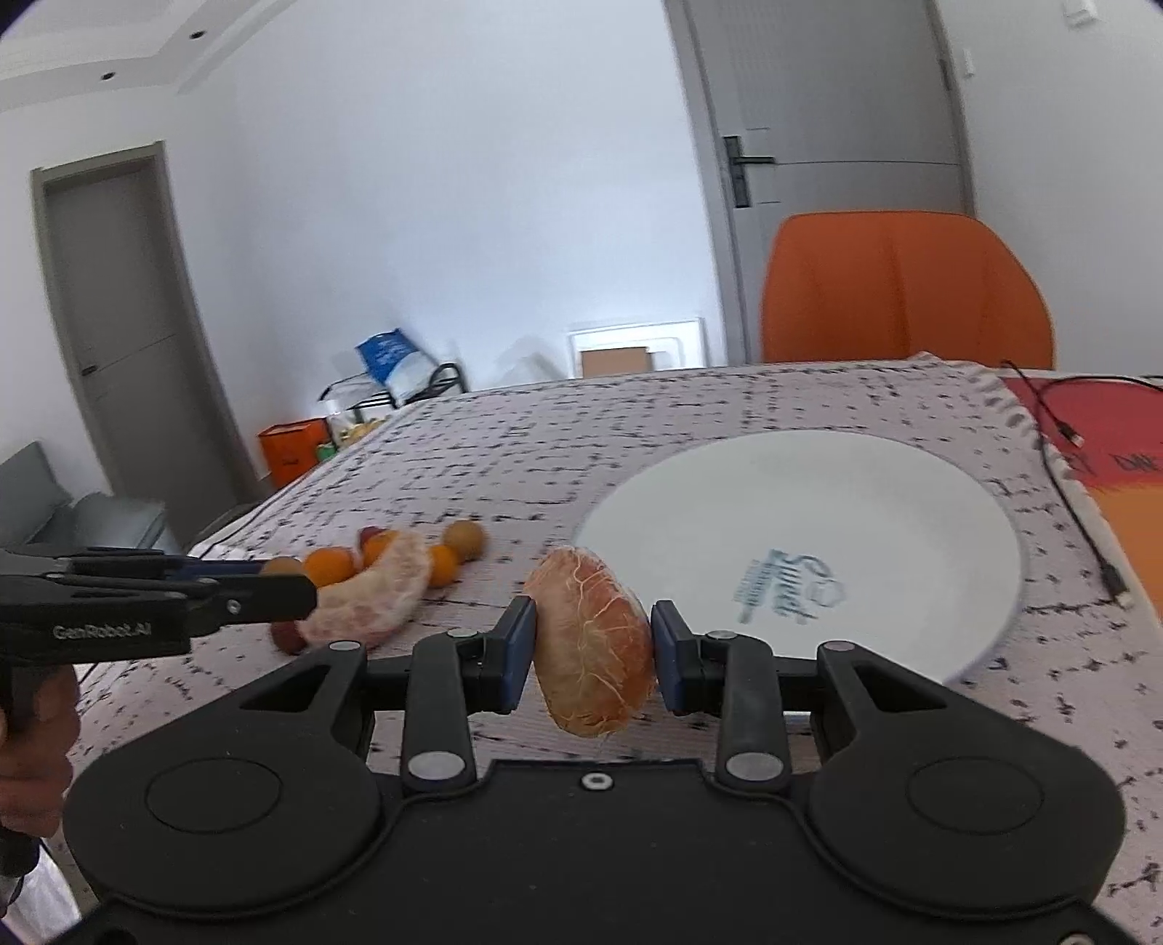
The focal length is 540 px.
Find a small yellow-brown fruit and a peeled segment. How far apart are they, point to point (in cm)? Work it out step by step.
Small yellow-brown fruit: at (466, 539), depth ~ 31.5 cm
Peeled segment: at (595, 651), depth ~ 11.9 cm
Offset in the image plane ~ 7.7 cm
Depth offset = 31.5 - 11.9 = 19.6 cm
Straight-line distance = sqrt(offset in the image plane**2 + depth offset**2) = sqrt(7.7**2 + 19.6**2) = 21.1 cm
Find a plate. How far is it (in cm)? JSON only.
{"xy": [797, 539], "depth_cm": 26.9}
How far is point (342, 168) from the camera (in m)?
1.734
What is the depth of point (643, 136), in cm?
145.8
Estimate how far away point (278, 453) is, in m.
2.367
